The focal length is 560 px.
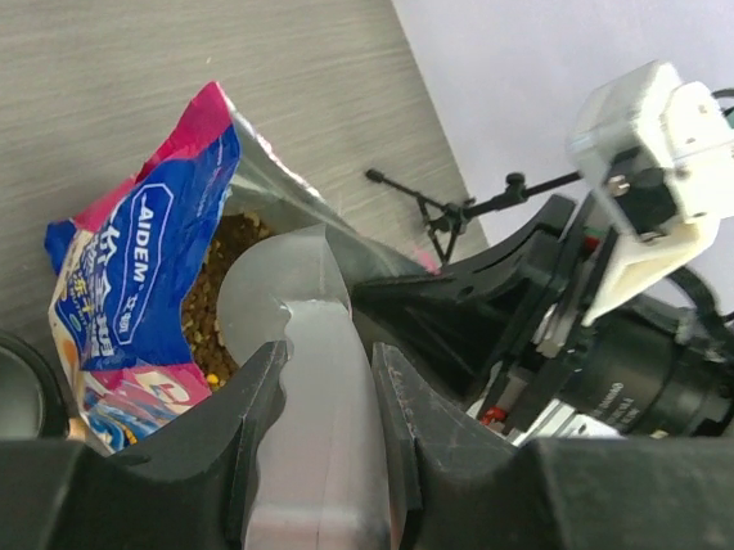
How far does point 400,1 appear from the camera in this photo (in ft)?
2.756

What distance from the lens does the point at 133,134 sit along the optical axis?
1.716 ft

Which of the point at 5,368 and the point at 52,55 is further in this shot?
the point at 52,55

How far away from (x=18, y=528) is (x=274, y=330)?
140 millimetres

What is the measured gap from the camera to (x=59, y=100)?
485 millimetres

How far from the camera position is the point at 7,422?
39.7 centimetres

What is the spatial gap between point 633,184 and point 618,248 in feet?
0.113

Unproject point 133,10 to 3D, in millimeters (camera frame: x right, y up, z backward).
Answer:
(-236, 266, -546)

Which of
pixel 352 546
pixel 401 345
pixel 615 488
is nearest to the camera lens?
pixel 615 488

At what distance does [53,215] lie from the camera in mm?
465

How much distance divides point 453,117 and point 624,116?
2.368 feet

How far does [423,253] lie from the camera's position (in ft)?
2.455

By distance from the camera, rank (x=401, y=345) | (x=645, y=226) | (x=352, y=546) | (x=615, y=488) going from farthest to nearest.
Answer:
(x=401, y=345) > (x=645, y=226) > (x=352, y=546) > (x=615, y=488)

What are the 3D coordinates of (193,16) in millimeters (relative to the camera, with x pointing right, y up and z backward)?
(-188, 279, -589)

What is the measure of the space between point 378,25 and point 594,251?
0.655 meters

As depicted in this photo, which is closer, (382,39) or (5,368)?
(5,368)

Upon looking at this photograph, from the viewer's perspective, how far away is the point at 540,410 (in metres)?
0.230

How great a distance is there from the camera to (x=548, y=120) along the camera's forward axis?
76.5cm

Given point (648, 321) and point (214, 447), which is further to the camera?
point (648, 321)

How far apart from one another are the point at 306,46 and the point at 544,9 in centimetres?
30.6

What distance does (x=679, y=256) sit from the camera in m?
0.173

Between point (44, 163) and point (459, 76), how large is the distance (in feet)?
1.918

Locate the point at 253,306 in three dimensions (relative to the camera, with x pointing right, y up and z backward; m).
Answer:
(-0.038, -0.011, -0.184)
